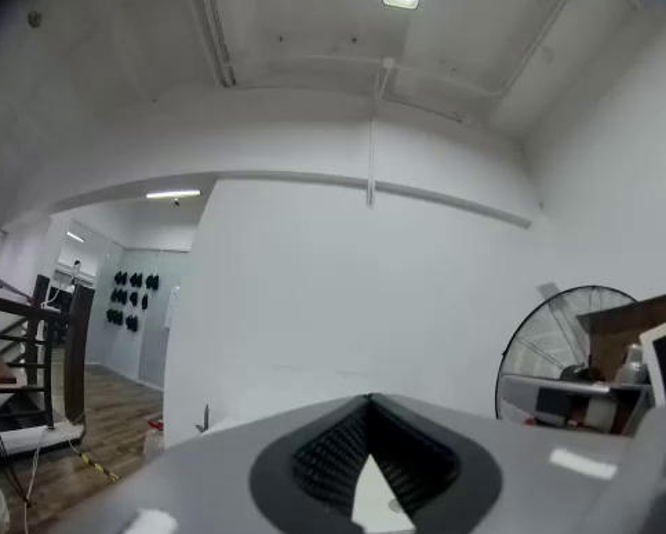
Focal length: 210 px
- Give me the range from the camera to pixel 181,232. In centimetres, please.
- Roughly 319.3 cm from the viewpoint.
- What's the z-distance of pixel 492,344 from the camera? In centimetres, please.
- Looks like 89.2 cm.
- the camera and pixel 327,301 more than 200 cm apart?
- No
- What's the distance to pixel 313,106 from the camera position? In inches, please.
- Depth: 61.0 in.
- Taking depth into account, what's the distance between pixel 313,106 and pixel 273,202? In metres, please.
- Approximately 0.997 m.
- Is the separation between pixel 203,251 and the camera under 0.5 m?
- No
